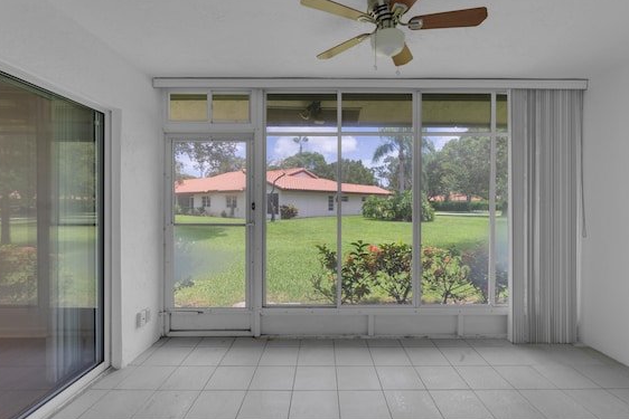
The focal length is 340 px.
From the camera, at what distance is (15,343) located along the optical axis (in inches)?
84.5

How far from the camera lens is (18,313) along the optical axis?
2.16 meters

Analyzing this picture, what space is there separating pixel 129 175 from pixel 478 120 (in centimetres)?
365

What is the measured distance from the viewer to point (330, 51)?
2.37 meters

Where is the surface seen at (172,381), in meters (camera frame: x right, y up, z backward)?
(-1.18, -1.44, -2.84)

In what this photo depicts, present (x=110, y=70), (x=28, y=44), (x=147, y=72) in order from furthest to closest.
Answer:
1. (x=147, y=72)
2. (x=110, y=70)
3. (x=28, y=44)

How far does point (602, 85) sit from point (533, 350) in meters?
2.74

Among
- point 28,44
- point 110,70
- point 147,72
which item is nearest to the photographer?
point 28,44

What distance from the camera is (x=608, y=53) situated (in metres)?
2.87

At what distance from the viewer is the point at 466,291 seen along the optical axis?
3.74m

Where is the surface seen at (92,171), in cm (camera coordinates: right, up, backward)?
(-188, 32, -293)

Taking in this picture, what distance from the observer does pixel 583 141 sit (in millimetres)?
3513

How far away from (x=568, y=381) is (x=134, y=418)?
3377 millimetres

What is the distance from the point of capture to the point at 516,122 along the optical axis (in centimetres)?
354

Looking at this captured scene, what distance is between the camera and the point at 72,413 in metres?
2.41

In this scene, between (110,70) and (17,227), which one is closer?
(17,227)

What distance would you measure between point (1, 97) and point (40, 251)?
0.99 m

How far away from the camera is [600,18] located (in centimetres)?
236

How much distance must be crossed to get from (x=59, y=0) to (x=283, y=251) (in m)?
2.73

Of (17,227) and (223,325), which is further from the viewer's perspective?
(223,325)

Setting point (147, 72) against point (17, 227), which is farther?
point (147, 72)

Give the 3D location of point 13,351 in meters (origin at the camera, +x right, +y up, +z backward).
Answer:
(-1.86, -0.88, -2.14)

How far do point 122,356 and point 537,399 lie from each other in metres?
3.46
